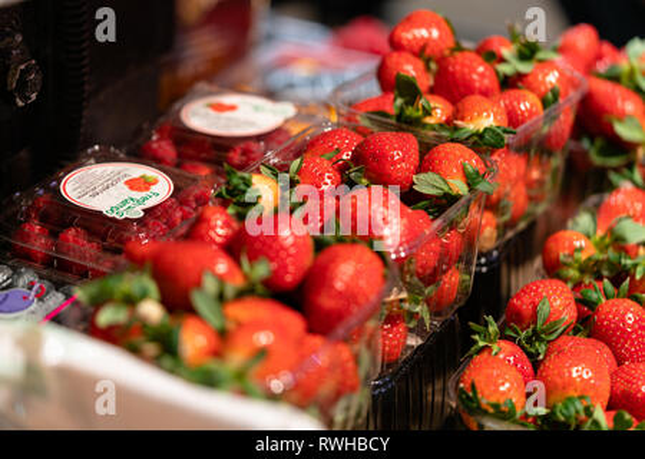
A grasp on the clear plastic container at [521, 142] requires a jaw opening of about 10.9 centimeters.
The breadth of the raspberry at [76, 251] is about 2.0 centimeters.
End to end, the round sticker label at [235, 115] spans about 6.5 centimeters.
